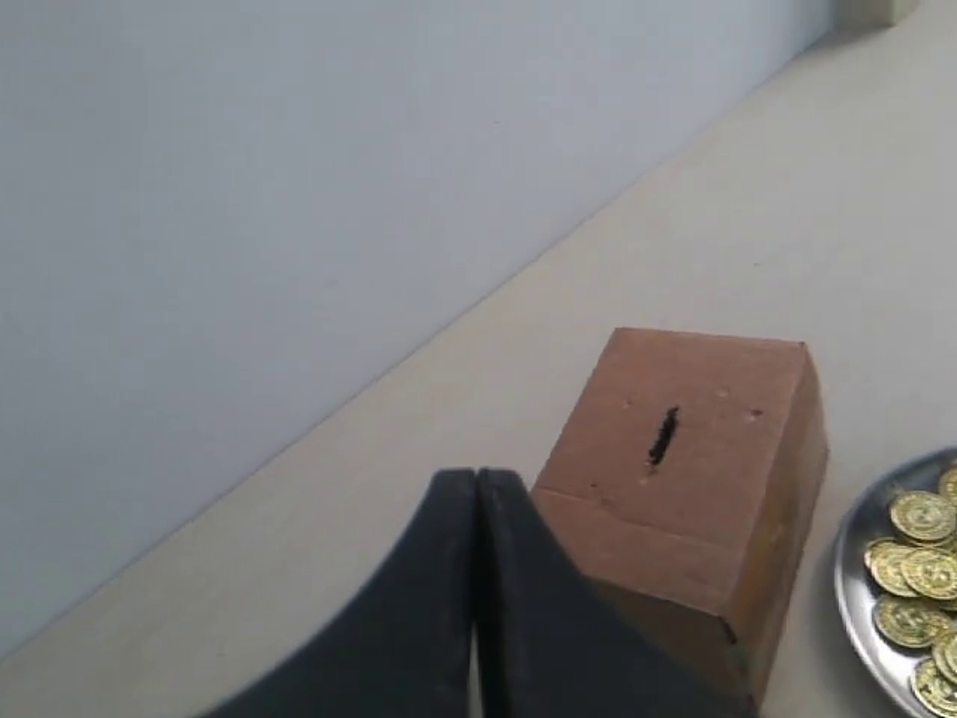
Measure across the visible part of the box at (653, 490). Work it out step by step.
True span ≈ 17.2 cm
Opposite edges: (546, 461), (808, 533)
Apparent span = √((808 - 546)² + (533 - 461)²) = 272 px
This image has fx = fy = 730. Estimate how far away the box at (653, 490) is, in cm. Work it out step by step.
Distance from the camera = focal length × true span / apparent span = 730 × 17.2 / 272 = 46.2 cm
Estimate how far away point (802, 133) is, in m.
0.82
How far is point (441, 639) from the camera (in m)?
0.07
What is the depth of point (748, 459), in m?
0.42
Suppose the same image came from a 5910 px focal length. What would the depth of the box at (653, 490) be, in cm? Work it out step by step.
Distance from the camera = focal length × true span / apparent span = 5910 × 17.2 / 272 = 373.7 cm
